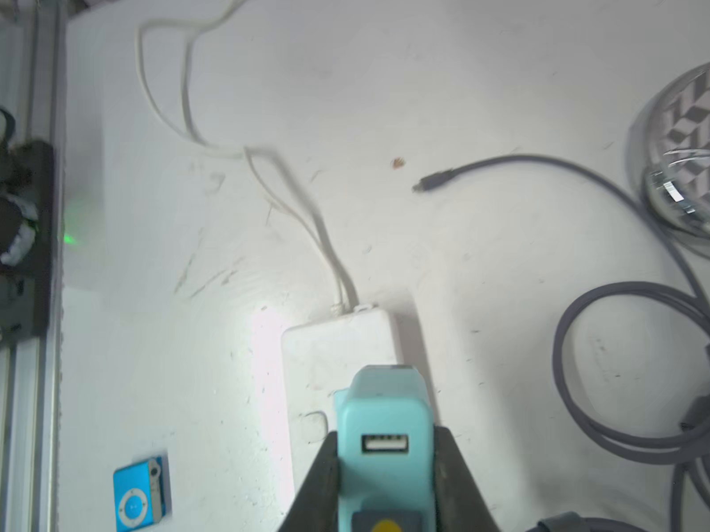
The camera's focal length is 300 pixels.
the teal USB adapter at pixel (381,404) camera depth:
77 millimetres.
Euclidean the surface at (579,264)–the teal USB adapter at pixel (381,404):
213 millimetres.
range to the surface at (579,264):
214 millimetres.
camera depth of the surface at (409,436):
74 millimetres.
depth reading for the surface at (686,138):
209 millimetres.
